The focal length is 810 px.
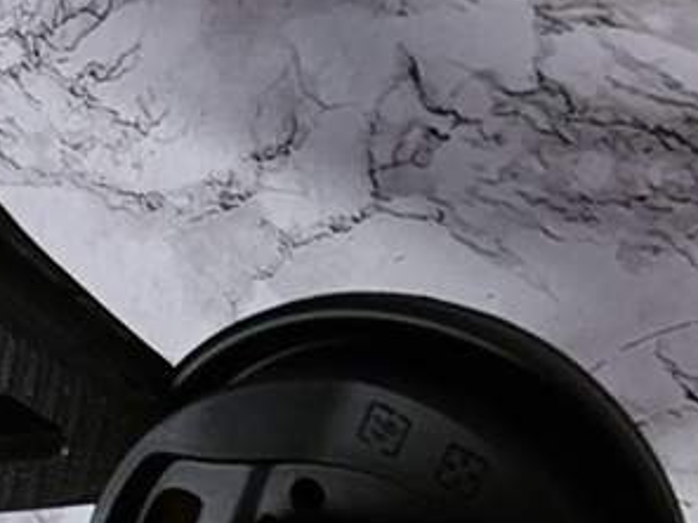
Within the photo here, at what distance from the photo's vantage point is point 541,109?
21.9 centimetres

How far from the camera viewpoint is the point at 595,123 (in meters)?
0.212

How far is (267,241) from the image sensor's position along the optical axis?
250 millimetres

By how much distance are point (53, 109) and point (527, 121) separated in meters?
0.183

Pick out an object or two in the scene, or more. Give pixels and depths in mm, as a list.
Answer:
- lid (479,502): 86 mm

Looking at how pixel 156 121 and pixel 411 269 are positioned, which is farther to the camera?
pixel 156 121

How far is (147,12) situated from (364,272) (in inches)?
5.13

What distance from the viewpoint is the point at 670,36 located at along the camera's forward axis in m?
0.205

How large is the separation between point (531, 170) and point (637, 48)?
0.149 ft

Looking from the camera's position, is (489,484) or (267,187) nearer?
(489,484)

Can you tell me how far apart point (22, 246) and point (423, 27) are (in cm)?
15.2

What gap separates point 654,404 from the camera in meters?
0.198

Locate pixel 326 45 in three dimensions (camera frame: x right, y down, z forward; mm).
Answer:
(-8, -67, 249)

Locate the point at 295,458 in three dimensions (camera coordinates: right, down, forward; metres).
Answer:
(-0.007, 0.023, 0.095)

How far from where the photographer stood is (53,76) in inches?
11.83

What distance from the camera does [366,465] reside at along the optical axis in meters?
0.092

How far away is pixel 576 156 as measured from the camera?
213 mm
